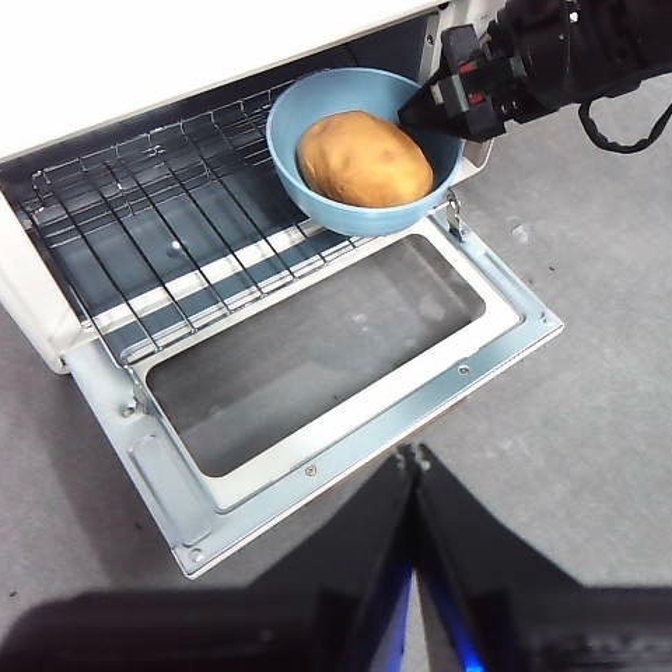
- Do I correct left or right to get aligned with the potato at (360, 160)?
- Confirmed: left.
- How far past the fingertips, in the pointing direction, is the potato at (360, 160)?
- 12.1 in or so.
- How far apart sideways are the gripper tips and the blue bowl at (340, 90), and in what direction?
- Looks like 1.9 in to the left.
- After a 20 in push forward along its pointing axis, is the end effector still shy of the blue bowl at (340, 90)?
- No
